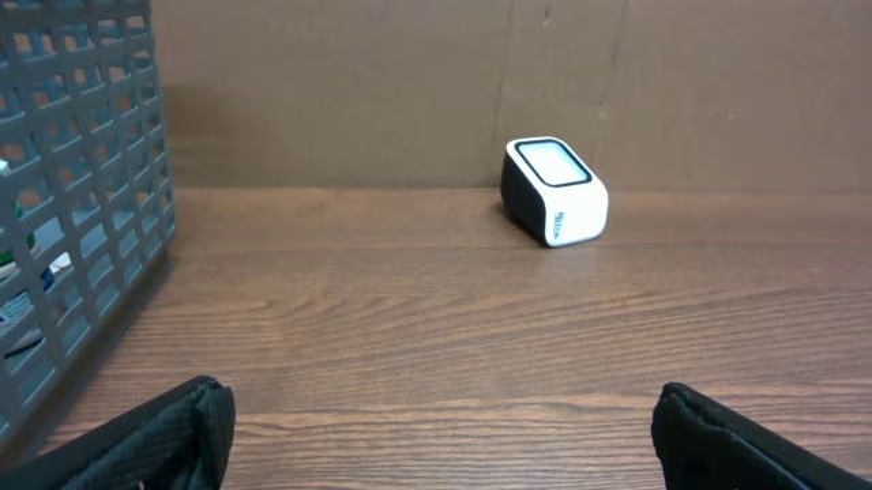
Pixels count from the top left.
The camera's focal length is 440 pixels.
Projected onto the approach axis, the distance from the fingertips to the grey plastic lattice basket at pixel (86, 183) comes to 18 cm.
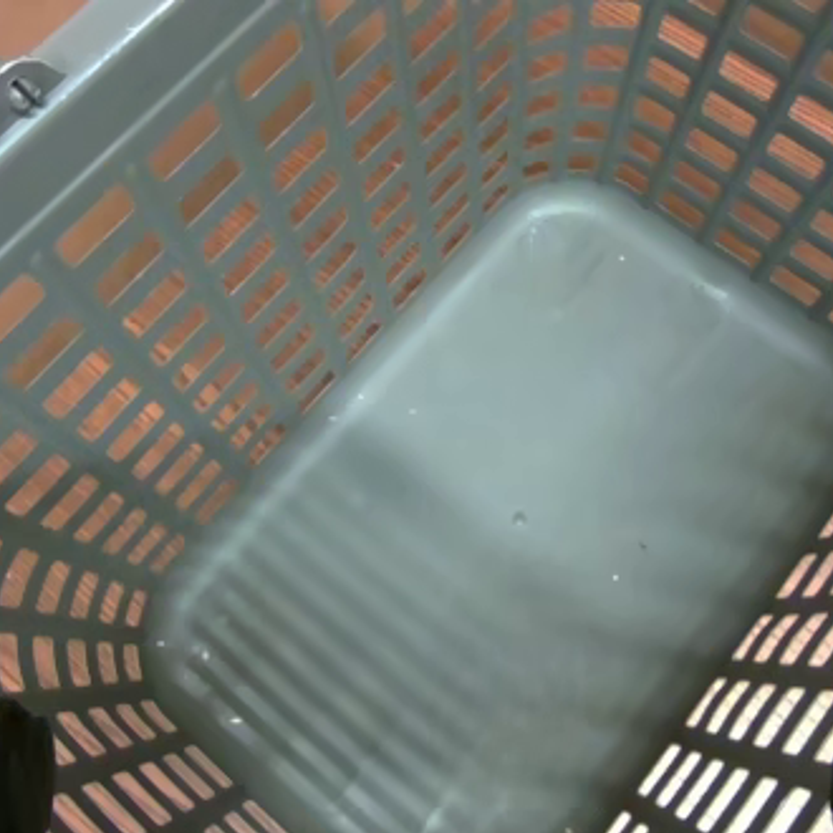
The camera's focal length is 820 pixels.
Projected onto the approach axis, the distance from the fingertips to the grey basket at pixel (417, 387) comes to 30 cm.
